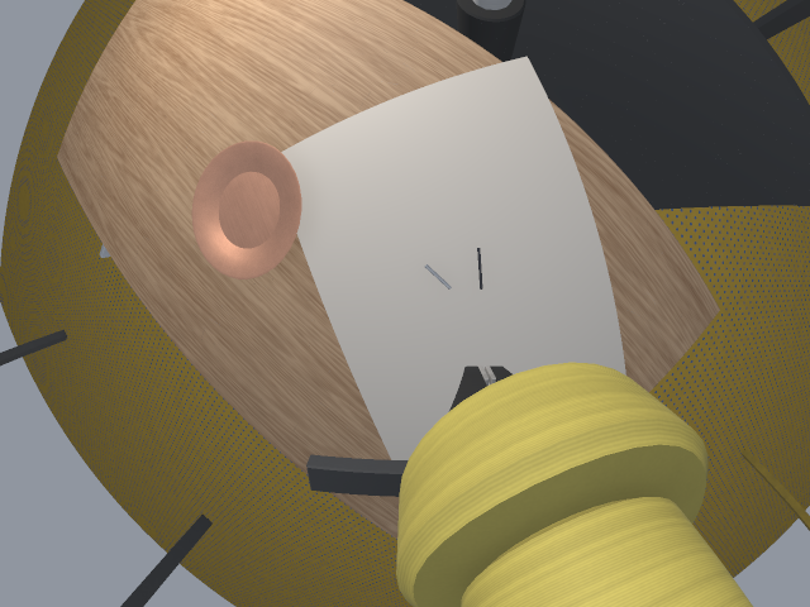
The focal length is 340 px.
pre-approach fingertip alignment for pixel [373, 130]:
left by 8.0 cm / up by 18.8 cm
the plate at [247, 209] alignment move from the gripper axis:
left by 25.9 cm / up by 9.9 cm
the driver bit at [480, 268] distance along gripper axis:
23.9 cm
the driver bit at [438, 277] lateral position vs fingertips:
left by 0.2 cm
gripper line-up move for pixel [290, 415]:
left by 22.0 cm / down by 21.2 cm
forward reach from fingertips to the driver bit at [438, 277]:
24.6 cm
